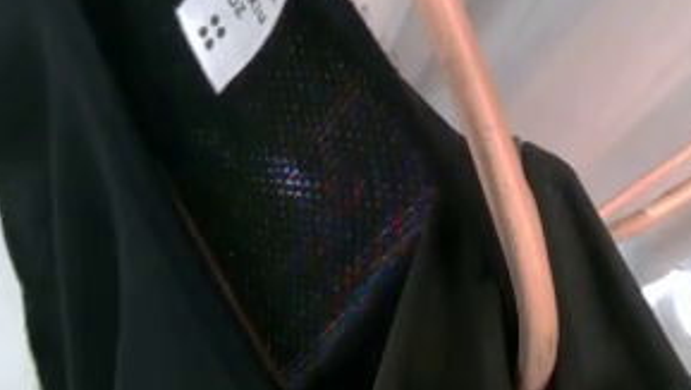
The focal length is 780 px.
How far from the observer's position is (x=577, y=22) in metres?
0.958

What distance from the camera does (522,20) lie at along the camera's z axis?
0.960 meters

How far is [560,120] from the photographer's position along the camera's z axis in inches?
44.83

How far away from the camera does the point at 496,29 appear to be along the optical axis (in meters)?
0.989

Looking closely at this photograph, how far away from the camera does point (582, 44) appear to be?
99.9 centimetres
